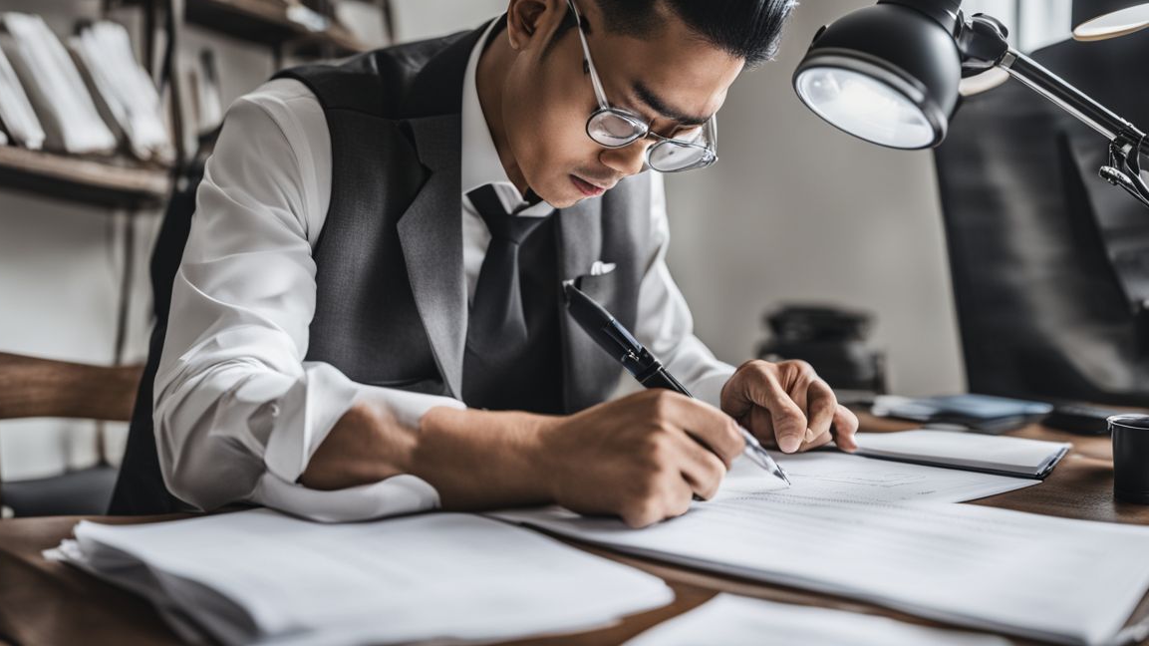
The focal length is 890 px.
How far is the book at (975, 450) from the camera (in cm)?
105.7
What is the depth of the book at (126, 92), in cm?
189.9
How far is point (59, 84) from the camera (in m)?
1.758
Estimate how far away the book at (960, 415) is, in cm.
137.7
